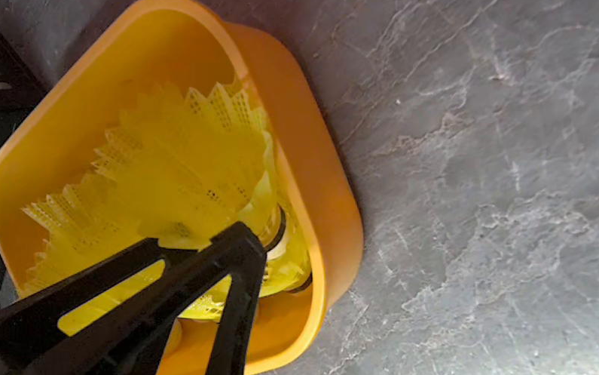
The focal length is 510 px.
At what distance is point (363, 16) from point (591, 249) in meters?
0.142

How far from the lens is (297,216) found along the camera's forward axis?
0.209 metres

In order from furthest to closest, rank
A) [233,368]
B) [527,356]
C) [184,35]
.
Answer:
[184,35], [527,356], [233,368]

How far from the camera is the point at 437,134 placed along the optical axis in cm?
23.9

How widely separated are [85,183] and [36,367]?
20.5 centimetres

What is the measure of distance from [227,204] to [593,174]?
167 mm

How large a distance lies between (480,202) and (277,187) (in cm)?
9.5

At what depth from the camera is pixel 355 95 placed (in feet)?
0.851

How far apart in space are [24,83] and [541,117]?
35.1 cm

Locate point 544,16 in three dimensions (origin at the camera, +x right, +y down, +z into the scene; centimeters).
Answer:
(9.8, -6.2, 20.8)

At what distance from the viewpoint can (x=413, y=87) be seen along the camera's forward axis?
0.242m

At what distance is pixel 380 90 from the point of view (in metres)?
0.252

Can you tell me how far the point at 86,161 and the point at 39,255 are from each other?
67mm

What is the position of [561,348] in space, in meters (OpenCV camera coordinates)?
(0.122, 0.069, 0.221)

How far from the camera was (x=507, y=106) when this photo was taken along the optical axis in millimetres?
220

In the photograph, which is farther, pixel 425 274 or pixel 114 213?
pixel 114 213

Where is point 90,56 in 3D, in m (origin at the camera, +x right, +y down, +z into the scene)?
(-0.099, -0.056, 0.259)

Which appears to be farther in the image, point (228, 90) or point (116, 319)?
point (228, 90)

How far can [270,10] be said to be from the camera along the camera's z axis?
0.278 metres

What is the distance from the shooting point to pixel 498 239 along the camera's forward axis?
230 mm

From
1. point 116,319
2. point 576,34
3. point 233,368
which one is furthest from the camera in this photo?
point 576,34

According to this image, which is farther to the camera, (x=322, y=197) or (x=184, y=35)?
(x=184, y=35)

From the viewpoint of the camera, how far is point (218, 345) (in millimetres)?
170
